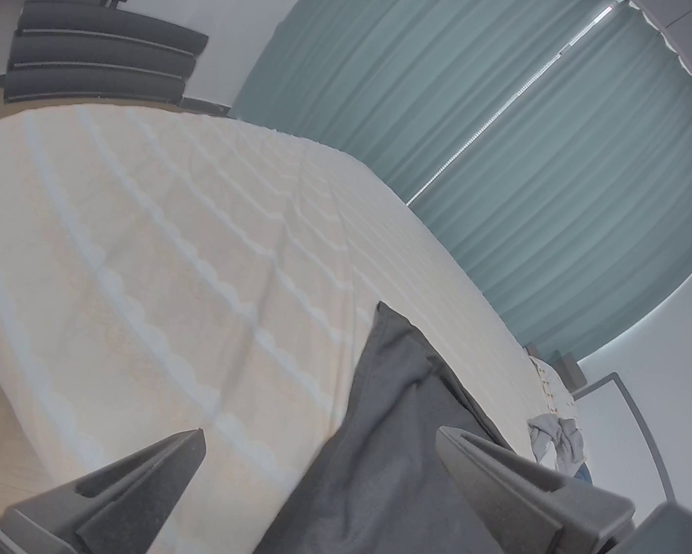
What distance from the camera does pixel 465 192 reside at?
152.2cm

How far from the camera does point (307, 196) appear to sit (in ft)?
1.538

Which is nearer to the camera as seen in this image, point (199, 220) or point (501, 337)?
point (199, 220)

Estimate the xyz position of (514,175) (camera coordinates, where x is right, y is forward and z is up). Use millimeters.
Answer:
(1041, 1381, 642)

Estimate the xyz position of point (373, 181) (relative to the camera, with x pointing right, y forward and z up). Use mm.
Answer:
(129, 1129, 436)

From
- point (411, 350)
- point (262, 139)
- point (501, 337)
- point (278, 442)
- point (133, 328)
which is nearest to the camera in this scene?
point (133, 328)

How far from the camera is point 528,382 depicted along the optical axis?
35.42 inches

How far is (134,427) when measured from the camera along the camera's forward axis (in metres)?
0.096

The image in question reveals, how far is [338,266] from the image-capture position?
0.367 metres

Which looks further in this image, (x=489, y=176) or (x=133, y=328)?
(x=489, y=176)

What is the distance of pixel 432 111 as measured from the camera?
4.794 feet

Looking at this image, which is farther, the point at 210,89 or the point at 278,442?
the point at 210,89

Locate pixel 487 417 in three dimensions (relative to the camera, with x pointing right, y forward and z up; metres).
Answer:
(0.264, 0.385, -0.244)

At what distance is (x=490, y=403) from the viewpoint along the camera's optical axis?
0.452 meters

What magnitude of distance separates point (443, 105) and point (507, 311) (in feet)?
4.684

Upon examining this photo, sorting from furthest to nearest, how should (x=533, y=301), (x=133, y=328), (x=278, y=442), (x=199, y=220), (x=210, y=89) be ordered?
(x=210, y=89) → (x=533, y=301) → (x=199, y=220) → (x=278, y=442) → (x=133, y=328)

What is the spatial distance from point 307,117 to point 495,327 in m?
1.894

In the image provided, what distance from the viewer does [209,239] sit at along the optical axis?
0.753ft

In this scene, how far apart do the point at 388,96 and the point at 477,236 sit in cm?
109.1

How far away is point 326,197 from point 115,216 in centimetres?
41.4

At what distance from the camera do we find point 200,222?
0.236 meters

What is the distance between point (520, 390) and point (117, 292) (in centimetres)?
102.5

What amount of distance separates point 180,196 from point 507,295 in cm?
189.1
